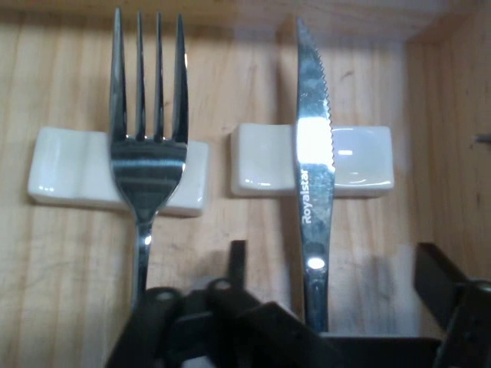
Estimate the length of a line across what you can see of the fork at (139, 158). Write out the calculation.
Actual span ≈ 3.0 cm
Endpoints: (110, 158), (185, 158)
Span in pixels = 185 − 110 = 75 px
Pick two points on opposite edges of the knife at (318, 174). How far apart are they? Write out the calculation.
Actual span ≈ 1.7 cm
Endpoints: (295, 175), (333, 174)
Span in pixels = √((333 − 295)² + (175 − 174)²) = 38 px
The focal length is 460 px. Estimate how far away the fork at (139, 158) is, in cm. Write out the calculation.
Distance = focal length × actual span / span in pixels = 460 × 3.0 / 75 = 18.4 cm
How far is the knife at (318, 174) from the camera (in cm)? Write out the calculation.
Distance = focal length × actual span / span in pixels = 460 × 1.7 / 38 = 20.6 cm
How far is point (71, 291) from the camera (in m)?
0.197
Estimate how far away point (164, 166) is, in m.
0.191
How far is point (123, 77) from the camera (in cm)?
19.5
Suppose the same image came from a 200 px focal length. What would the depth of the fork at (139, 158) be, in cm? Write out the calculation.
Distance = focal length × actual span / span in pixels = 200 × 3.0 / 75 = 8.0 cm
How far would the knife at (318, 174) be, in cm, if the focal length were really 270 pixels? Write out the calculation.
Distance = focal length × actual span / span in pixels = 270 × 1.7 / 38 = 12.1 cm
